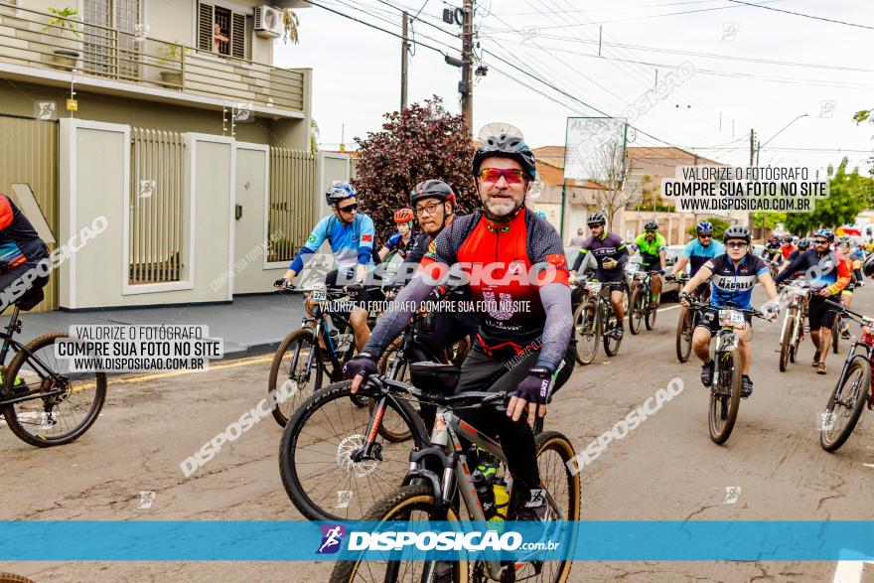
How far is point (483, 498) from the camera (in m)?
3.492
